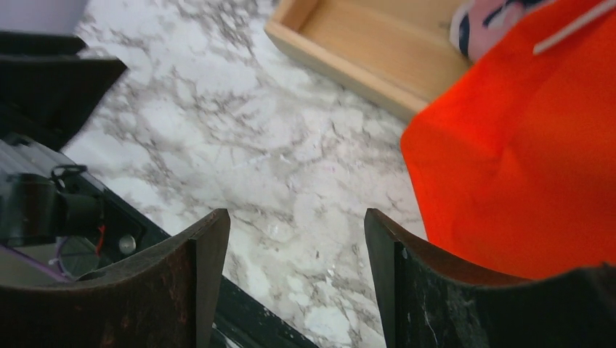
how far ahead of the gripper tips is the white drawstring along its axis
Approximately 5.6 in.

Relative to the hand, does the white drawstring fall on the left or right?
Right.

